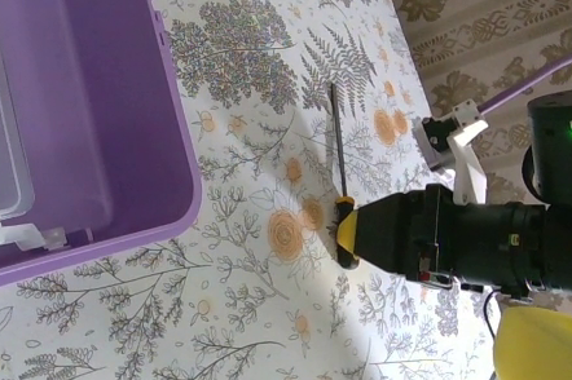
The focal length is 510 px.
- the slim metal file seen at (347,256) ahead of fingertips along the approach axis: 10.5 inches
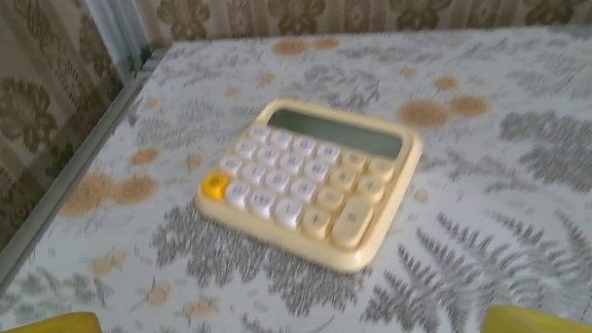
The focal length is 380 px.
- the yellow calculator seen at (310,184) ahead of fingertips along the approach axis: 5.9 inches
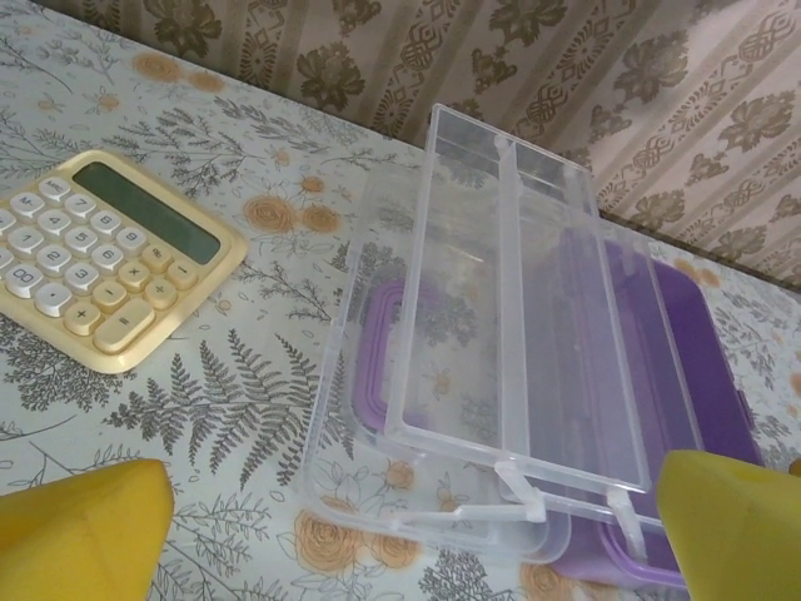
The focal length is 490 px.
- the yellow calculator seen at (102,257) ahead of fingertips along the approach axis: 7.8 inches
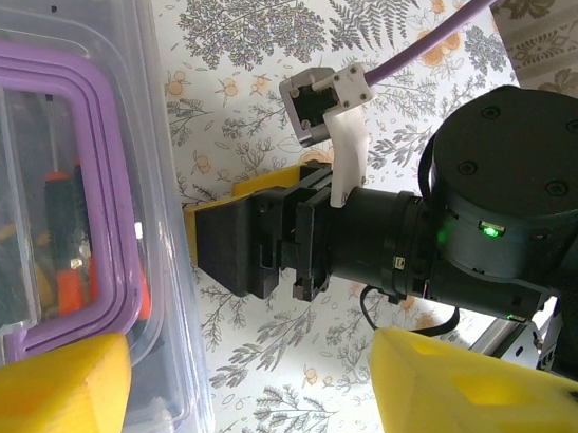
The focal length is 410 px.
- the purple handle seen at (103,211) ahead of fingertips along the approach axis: 3.2 inches
